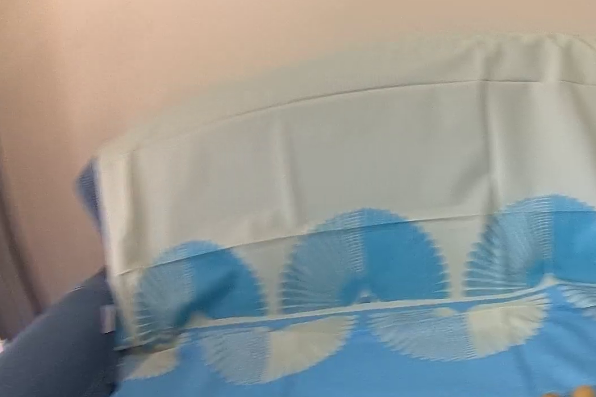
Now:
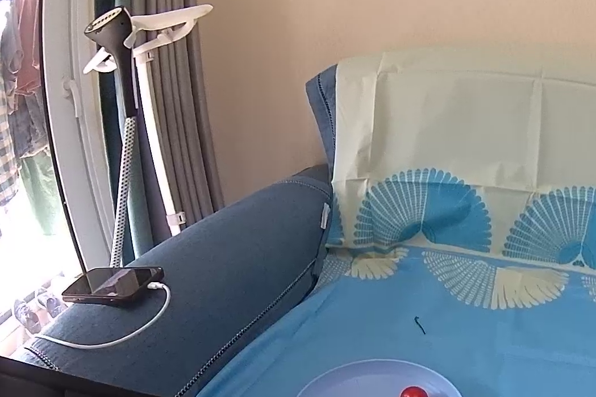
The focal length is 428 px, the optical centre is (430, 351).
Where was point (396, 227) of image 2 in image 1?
[172, 313]
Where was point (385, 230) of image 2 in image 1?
[163, 319]
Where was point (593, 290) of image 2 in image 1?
[381, 328]
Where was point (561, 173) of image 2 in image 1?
[321, 204]
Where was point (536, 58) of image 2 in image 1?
[272, 85]
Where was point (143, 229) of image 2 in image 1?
out of view
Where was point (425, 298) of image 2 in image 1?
[197, 387]
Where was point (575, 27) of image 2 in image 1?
[323, 36]
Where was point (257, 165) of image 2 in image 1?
[68, 272]
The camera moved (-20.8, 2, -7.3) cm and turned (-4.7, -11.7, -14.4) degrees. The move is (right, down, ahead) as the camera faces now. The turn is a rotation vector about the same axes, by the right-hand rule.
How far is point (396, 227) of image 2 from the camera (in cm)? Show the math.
In image 1: (172, 313)
Lens distortion: too large to triangulate
Depth ≈ 76.4 cm
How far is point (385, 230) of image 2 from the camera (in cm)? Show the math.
In image 1: (163, 319)
Lens distortion: too large to triangulate
Depth ≈ 76.8 cm
